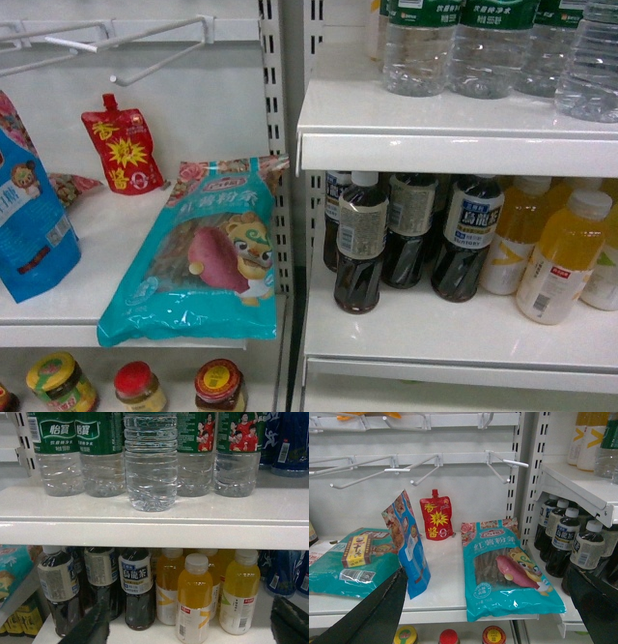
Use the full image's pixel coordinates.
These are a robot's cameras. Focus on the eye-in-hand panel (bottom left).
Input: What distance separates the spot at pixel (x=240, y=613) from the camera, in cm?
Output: 47.0 cm.
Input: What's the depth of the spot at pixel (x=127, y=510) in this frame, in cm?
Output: Around 33.8 cm.
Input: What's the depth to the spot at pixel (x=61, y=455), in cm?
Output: Roughly 36.9 cm from the viewpoint.
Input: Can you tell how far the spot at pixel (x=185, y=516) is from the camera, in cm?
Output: Approximately 31.1 cm.
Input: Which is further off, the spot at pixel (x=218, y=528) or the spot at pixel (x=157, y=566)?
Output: Farther: the spot at pixel (x=157, y=566)
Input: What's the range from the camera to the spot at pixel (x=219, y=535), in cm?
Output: It's about 29.7 cm away.
